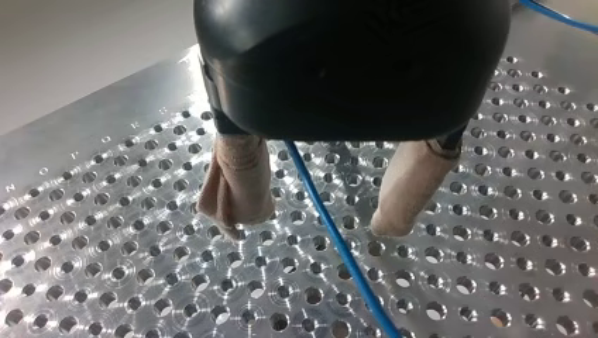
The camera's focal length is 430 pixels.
is the spot at pixel (x=27, y=200) more distant from the lens than the spot at pixel (x=268, y=300)
True or false? -> true
depth from camera for the spot at pixel (x=302, y=265) -> The camera is 21.5 cm from the spot at pixel (x=302, y=265).
How much distance lies between the spot at pixel (x=27, y=200) and the spot at pixel (x=518, y=144), point to point? -> Around 28.8 cm, point to point.
distance camera the spot at pixel (x=577, y=19) -> About 32.0 cm.
